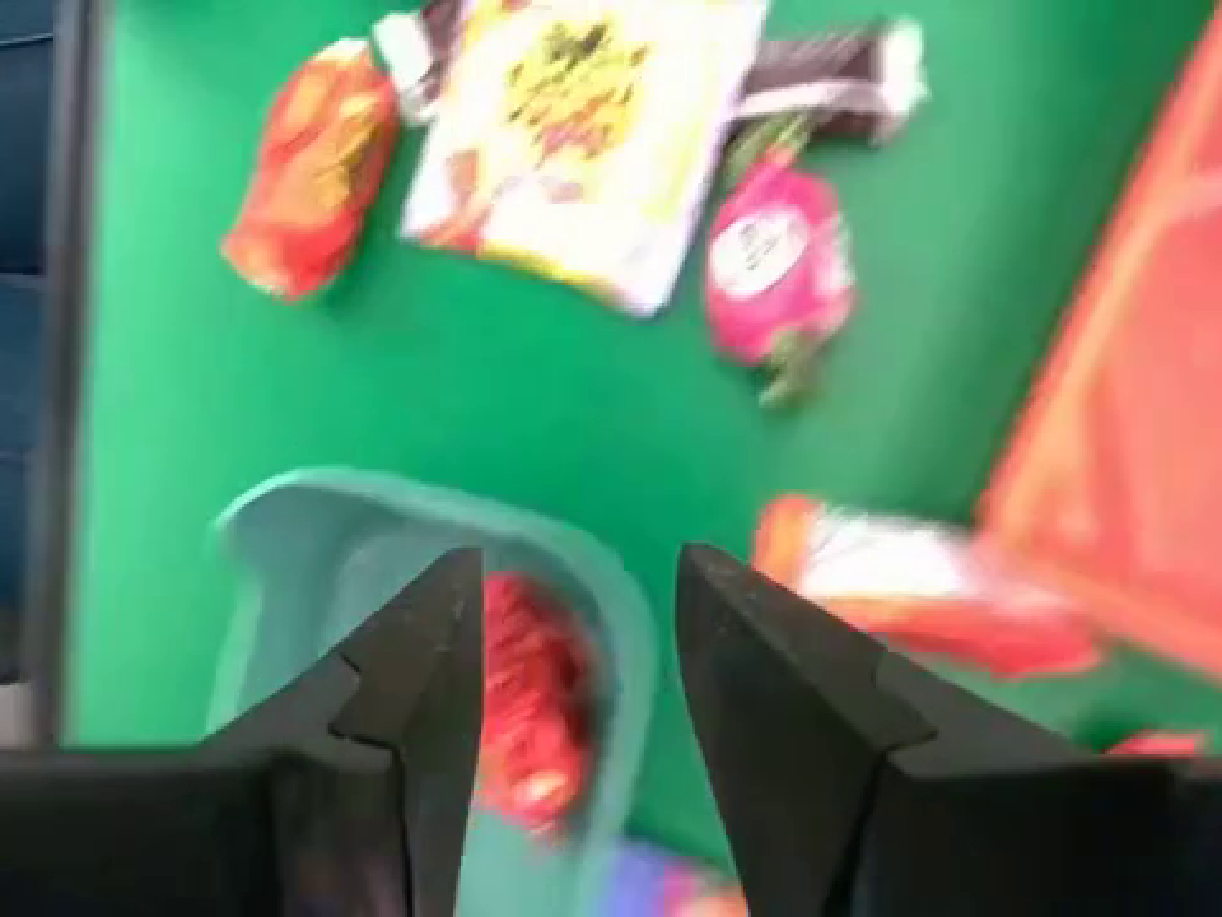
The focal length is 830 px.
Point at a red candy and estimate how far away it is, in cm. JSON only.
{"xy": [533, 694], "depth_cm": 20.6}
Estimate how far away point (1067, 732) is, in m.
0.20
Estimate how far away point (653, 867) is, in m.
0.21
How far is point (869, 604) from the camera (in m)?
0.19
